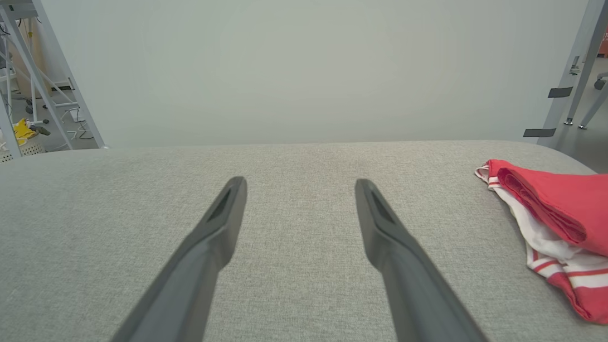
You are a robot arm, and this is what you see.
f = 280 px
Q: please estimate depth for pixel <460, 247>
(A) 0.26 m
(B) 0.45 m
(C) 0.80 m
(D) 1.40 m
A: (A)
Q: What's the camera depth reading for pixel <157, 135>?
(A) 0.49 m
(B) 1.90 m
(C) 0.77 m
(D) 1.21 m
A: (C)
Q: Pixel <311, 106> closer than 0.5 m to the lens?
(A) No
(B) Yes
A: (A)
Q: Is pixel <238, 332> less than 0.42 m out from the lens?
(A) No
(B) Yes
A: (B)
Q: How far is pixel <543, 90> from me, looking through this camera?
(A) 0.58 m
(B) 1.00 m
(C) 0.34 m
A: (A)
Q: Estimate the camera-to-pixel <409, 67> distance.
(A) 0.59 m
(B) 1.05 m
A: (A)
